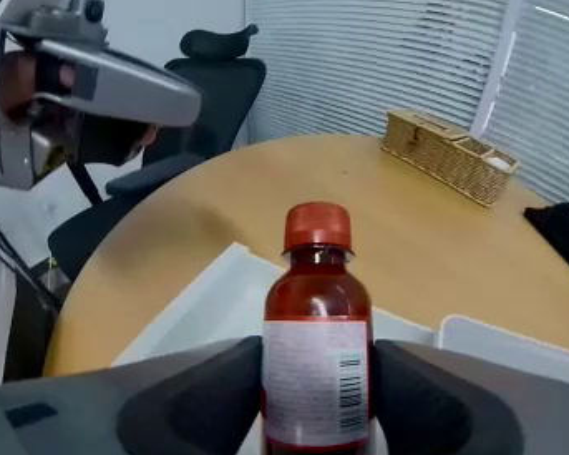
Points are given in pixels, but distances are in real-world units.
the spot at pixel x=143, y=225 to the spot at pixel x=224, y=322 straight line: 21.7 cm
the spot at pixel x=345, y=397 to the spot at pixel x=530, y=220 straight line: 55.7 cm
the spot at pixel x=148, y=48 to the spot at pixel x=312, y=128 straight line: 79.3 cm
the spot at pixel x=143, y=225 depth: 36.1 cm
excess range of the spot at pixel x=148, y=48 relative to the spot at pixel x=362, y=195: 45.3 cm
closest to lens, the spot at pixel x=345, y=397 or the spot at pixel x=224, y=322: the spot at pixel x=345, y=397
